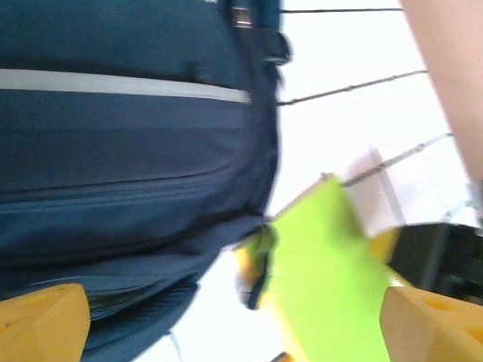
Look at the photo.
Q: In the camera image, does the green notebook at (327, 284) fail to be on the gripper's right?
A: No.
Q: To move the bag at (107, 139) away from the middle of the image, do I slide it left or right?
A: Left.
